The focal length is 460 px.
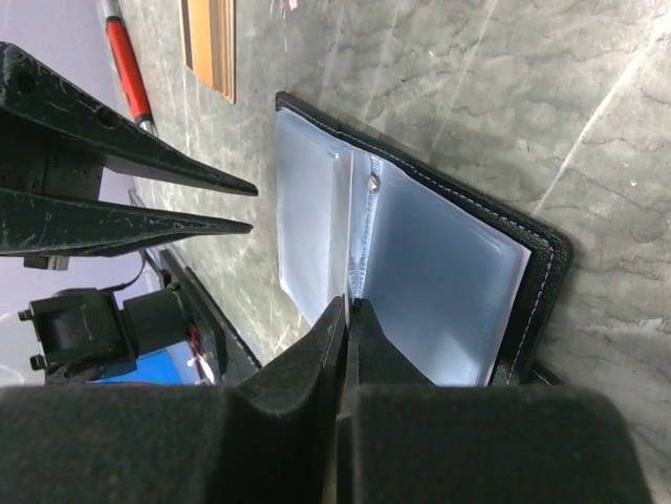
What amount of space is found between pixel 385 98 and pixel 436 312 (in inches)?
2.96

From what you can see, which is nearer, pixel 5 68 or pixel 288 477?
pixel 288 477

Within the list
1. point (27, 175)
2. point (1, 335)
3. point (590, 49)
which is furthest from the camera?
point (1, 335)

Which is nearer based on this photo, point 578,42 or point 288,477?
point 288,477

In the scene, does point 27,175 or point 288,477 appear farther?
point 27,175

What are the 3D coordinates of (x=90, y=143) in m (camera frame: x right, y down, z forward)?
(-0.096, -0.043, 0.185)

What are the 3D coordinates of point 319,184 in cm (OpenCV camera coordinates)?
(-0.6, -2.8, 19.0)

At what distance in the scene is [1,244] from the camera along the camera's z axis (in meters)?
0.157

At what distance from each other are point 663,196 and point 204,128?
305mm

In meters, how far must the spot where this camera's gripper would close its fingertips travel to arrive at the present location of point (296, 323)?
0.138

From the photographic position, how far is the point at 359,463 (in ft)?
0.098

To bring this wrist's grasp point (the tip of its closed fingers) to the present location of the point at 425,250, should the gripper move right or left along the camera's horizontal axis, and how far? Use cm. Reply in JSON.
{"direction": "right", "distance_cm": 2.4}

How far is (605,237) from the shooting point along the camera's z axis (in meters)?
0.102

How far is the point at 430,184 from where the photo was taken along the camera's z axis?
0.463 feet

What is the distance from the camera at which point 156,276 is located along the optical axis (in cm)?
58.6

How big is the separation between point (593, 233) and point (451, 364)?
64 mm

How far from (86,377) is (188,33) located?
32.8cm

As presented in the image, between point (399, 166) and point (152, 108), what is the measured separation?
0.389 metres

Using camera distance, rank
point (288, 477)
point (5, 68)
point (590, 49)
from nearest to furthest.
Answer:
1. point (288, 477)
2. point (590, 49)
3. point (5, 68)

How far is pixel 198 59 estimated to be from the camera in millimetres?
280

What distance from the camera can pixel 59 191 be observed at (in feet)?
0.675

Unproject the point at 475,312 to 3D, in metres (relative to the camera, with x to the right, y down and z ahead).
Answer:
(0.042, 0.018, 0.133)

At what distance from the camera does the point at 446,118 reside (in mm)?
135

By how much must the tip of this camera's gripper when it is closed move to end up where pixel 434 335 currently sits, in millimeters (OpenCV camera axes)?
(28, 10, 2)

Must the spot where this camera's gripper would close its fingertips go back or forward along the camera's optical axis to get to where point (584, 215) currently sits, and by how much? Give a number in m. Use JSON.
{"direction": "back", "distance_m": 0.045}

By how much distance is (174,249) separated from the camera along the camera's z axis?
0.553 metres
